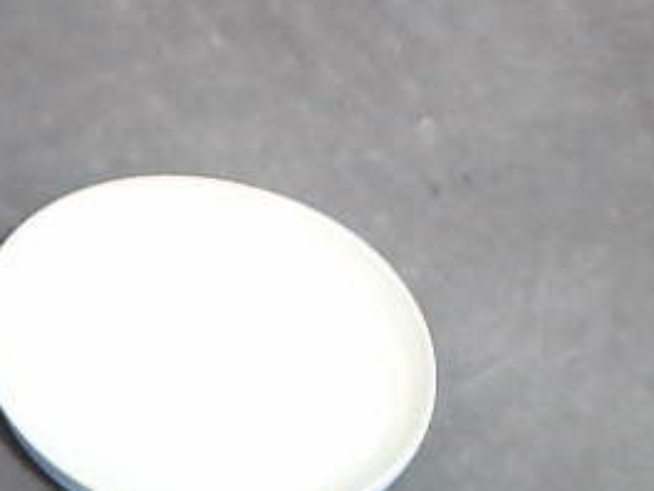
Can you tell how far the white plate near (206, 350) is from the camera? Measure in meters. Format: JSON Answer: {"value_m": 0.520}
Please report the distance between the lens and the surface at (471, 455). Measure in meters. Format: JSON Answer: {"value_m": 0.519}
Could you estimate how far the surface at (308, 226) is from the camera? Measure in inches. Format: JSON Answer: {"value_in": 22.6}
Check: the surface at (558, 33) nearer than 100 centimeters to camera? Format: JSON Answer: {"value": true}
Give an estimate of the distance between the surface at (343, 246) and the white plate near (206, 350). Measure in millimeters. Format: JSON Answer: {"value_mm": 95}
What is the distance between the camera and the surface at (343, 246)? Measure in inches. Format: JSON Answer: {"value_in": 22.5}
